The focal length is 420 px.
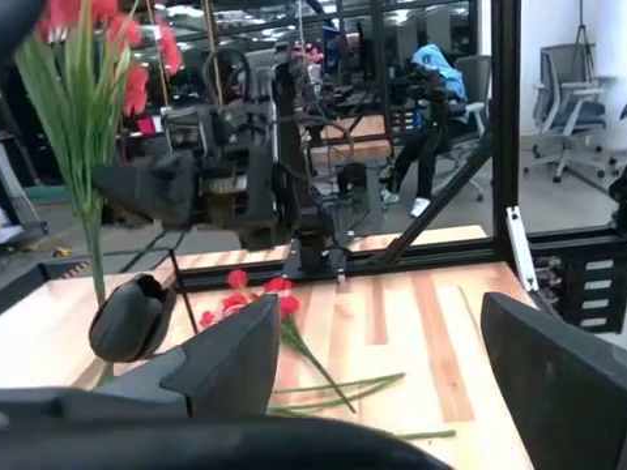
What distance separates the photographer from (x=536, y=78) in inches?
155.64

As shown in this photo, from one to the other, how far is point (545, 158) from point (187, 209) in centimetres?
418.7

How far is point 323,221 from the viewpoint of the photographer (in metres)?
0.77

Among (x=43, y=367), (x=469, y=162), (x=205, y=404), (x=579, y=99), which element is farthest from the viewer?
(x=579, y=99)

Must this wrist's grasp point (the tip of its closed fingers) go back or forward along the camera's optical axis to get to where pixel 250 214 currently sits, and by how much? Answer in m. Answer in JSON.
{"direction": "forward", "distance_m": 0.237}

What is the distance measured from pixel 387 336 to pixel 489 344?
0.54 meters

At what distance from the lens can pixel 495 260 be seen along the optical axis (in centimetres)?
77.3

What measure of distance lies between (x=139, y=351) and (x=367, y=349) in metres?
0.44

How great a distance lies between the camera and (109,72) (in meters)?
0.31

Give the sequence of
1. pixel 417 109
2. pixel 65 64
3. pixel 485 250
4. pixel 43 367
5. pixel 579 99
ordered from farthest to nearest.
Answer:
pixel 579 99
pixel 417 109
pixel 485 250
pixel 43 367
pixel 65 64

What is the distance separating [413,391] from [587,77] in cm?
446.7

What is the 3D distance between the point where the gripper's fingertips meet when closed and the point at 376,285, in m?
0.67

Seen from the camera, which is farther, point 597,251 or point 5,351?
point 597,251

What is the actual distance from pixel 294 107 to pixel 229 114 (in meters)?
0.28

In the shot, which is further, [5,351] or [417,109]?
[417,109]

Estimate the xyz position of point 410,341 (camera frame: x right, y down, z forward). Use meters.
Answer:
(0.141, 0.154, 0.602)

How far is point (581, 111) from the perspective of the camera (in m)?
3.54

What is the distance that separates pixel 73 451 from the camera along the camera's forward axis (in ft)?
0.12

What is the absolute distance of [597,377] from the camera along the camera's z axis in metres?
0.06

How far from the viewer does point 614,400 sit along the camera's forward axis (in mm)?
58

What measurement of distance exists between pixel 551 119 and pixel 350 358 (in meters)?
3.91

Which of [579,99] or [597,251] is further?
[579,99]

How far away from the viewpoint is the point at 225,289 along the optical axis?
2.794 feet

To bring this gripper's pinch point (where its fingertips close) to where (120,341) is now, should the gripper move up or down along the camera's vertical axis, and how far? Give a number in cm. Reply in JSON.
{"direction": "down", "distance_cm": 2.9}

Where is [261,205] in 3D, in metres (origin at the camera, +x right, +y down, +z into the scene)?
(-0.041, -0.023, 0.343)

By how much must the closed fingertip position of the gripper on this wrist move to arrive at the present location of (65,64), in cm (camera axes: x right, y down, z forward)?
(-17.9, -13.1, 17.8)

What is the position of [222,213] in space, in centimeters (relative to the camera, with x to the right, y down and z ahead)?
(-7.5, -1.8, 36.0)
